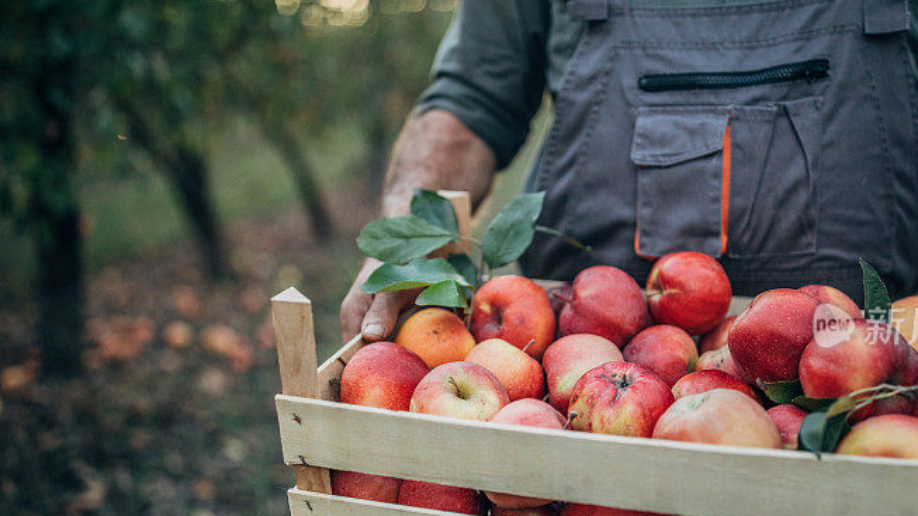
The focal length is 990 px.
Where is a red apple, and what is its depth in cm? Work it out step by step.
Pixel: (856, 359)
Opposite edges: (799, 366), (917, 353)
Size in the image = √((917 - 799)² + (366 - 353)²) = 119 px
Actual size ≈ 8.0 cm
Depth = focal length · actual size / size in the image = 990 · 8.0 / 119 = 66.6 cm
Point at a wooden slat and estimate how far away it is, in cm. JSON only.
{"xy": [671, 475], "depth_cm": 63.0}
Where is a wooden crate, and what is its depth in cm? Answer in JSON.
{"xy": [679, 487], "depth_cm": 63.1}
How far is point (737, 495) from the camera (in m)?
0.62
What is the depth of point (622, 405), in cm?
69.7
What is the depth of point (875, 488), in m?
0.60
